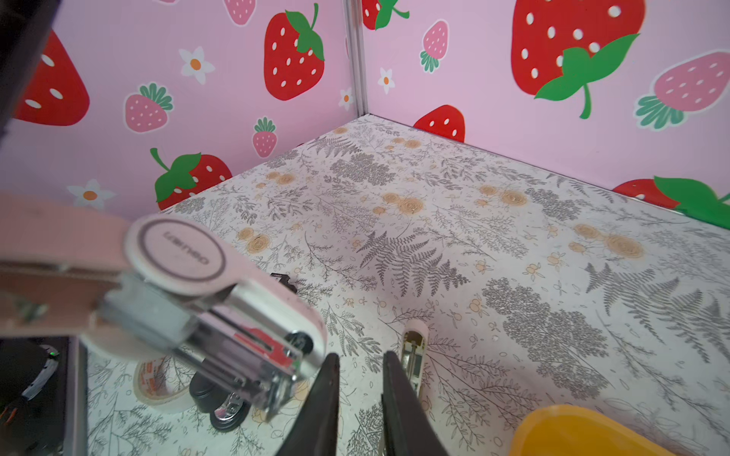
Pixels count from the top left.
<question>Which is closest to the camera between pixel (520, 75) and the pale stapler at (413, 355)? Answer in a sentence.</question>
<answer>In the comparison between pixel (520, 75) and the pale stapler at (413, 355), the closer to the camera is the pale stapler at (413, 355).</answer>
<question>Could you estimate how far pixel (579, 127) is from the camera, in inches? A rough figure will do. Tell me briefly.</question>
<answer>From the lens, pixel (579, 127) is about 17 in away.</answer>
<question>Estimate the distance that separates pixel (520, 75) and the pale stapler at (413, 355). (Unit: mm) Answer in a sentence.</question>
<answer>Measured point to point, pixel (520, 75) and the pale stapler at (413, 355) are 509 mm apart.</answer>
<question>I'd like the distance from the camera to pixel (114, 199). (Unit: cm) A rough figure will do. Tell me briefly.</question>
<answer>Pixel (114, 199) appears at a camera distance of 52 cm.</answer>
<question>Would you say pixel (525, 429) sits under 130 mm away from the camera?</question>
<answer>No</answer>
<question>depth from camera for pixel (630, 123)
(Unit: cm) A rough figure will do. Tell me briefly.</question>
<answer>Pixel (630, 123) lies at roughly 39 cm from the camera.</answer>
